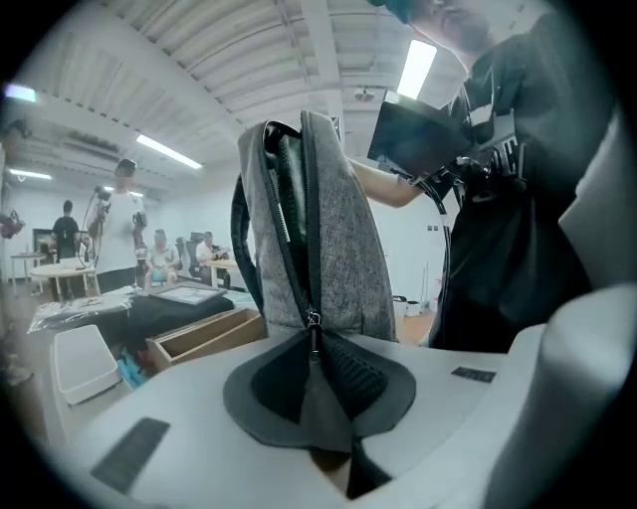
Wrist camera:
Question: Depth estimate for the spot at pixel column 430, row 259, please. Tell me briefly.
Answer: Roughly 7.3 ft.

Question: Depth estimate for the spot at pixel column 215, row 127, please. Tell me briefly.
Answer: Roughly 4.7 ft.

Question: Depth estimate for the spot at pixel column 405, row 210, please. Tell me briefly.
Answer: Roughly 7.3 ft.

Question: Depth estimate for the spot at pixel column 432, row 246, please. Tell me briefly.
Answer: Roughly 7.2 ft.

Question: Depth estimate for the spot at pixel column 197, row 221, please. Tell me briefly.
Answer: Roughly 9.2 ft.

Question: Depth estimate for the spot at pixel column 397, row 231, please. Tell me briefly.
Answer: Roughly 7.4 ft.

